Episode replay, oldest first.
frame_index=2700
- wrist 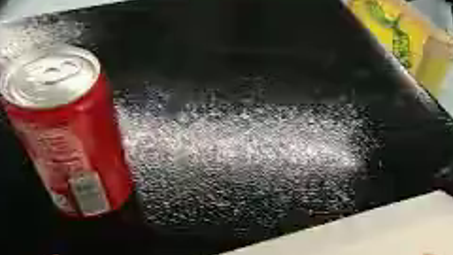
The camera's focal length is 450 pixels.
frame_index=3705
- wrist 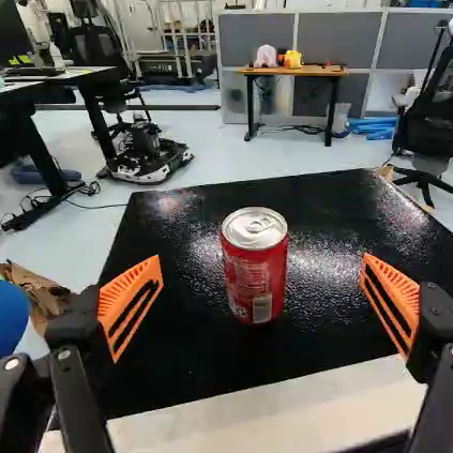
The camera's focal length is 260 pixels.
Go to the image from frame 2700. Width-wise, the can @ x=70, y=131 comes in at 5.5 centimetres.
